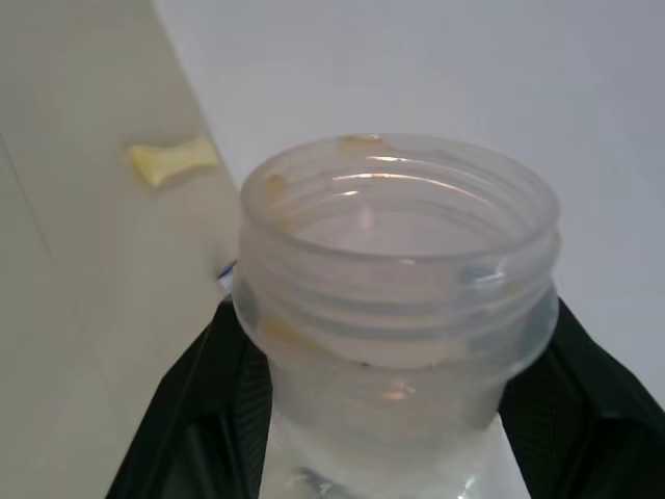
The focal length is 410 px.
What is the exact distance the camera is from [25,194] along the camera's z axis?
0.28 m

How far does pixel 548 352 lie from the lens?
0.07 metres

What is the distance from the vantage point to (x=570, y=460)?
0.07 metres

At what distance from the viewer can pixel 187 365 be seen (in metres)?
0.07

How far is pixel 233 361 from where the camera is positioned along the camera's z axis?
0.210 ft

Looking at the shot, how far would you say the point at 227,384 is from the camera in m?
0.06

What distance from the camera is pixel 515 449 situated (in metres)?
0.07

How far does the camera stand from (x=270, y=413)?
77mm
